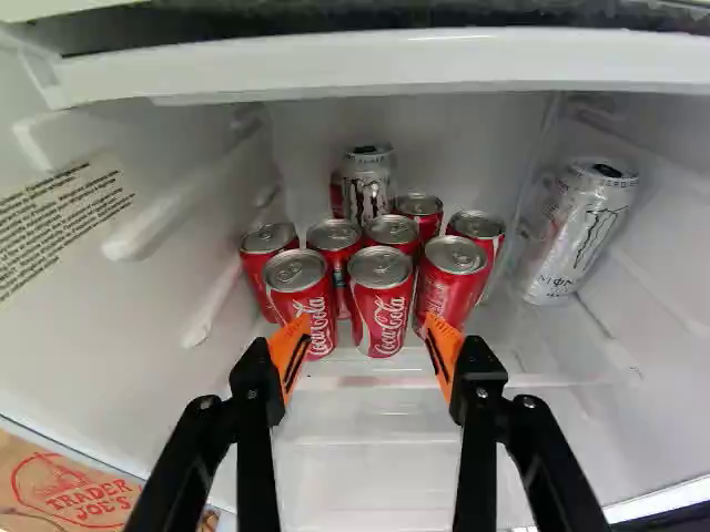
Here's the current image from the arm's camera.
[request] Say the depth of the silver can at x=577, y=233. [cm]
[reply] Approx. 24.6 cm.
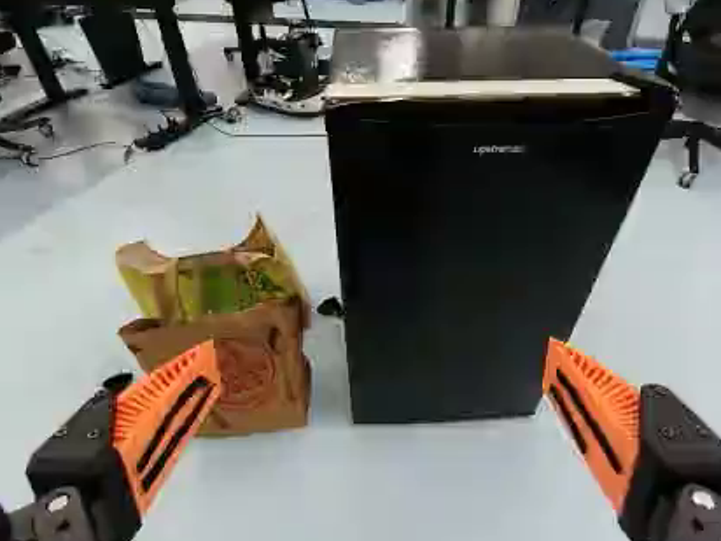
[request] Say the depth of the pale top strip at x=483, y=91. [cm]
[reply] Approx. 55.0 cm.
